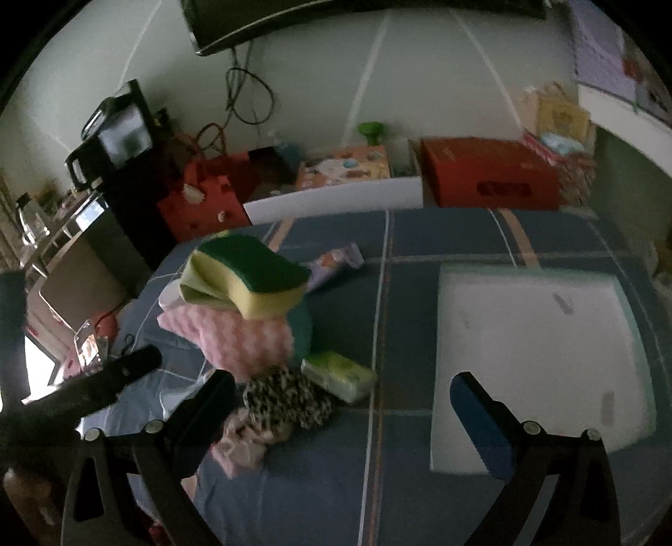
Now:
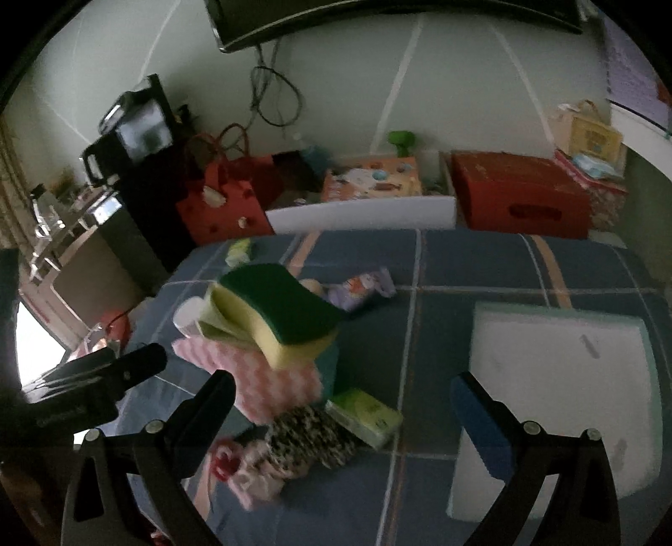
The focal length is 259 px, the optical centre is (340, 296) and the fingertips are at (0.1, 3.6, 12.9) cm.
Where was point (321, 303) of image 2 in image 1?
[292, 265]
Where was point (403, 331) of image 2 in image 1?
[374, 297]
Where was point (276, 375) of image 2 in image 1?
[251, 331]
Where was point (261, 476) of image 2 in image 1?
[242, 442]
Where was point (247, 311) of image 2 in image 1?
[222, 271]
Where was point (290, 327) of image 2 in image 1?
[261, 279]
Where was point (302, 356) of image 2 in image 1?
[274, 309]
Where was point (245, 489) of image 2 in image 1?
[227, 456]
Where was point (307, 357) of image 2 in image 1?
[278, 310]
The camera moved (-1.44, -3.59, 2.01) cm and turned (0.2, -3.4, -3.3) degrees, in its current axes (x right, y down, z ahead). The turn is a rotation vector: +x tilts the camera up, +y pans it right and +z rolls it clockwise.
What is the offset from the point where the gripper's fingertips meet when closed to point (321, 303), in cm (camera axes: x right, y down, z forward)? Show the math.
In image 1: (292, 265)
Lens distortion: small
Corrected for the turn = (292, 265) rotated by (-0.2, 3.4, 3.3) degrees = (310, 264)
Shift in y = 264 − 303 = -39 px
Pixels from centre = 264 − 296 = -32 px
Depth = (focal length × move down − pixels from centre × move ahead) ÷ shift = (259 × (-3.59) − (-32) × 2.01) ÷ (-39) = (-929.81 − (-64.32)) ÷ (-39) = -865.49 ÷ (-39) = 22.2 cm
Right of the camera = (x − centre x) × depth ÷ focal length = (321 − 340) × 22.2 ÷ 259 = -1.6 cm
Down from the camera = (y − centre y) × depth ÷ focal length = (303 − 296) × 22.2 ÷ 259 = 0.6 cm
From the fingertips = (right, down, depth) − fingertips = (-1.6, 0.6, 22.2) − (0.1, 3.6, 12.9) = (-1.7, -3.0, 9.3) cm
Is that point where the fingertips would close? no
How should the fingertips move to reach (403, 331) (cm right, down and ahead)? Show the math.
In image 1: (374, 297)
Lens distortion: small
Corrected for the turn = (374, 297) rotated by (-0.2, 3.4, 3.3) degrees = (390, 300)
Shift in y = 300 − 331 = -31 px
Pixels from centre = 300 − 296 = 4 px
Depth = (focal length × move down − pixels from centre × move ahead) ÷ shift = (259 × (-3.59) − 4 × 2.01) ÷ (-31) = (-929.81 − 8.04) ÷ (-31) = -937.85 ÷ (-31) = 30.3 cm
Right of the camera ≈ 7.6 cm
Down from the camera ≈ 4.2 cm
From the fingertips = (right, down, depth) − fingertips = (7.6, 4.2, 30.3) − (0.1, 3.6, 12.9) = (7.5, 0.6, 17.4) cm
Is that point where the fingertips would close? no
